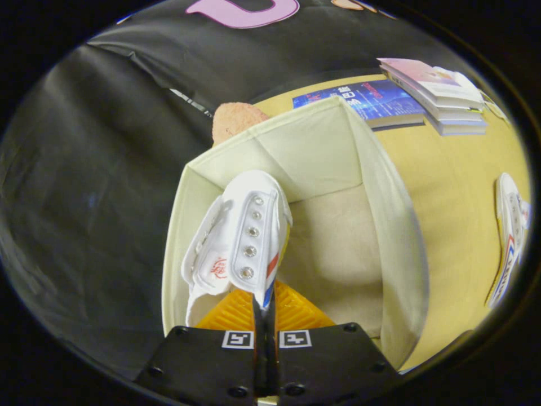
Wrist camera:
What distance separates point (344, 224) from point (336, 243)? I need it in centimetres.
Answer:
3.2 cm.
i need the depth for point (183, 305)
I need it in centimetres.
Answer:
13.0 cm.
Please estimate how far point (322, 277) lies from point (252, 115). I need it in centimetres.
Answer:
36.7 cm.
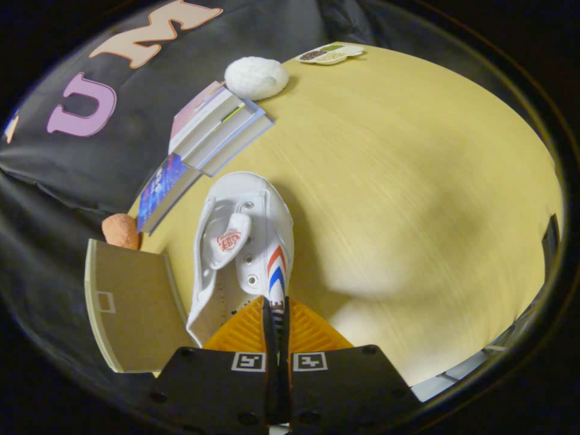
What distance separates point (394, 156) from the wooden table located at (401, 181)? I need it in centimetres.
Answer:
3.7 cm.
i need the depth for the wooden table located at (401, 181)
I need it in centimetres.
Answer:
17.6 cm.
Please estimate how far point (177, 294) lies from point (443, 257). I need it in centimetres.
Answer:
39.9 cm.
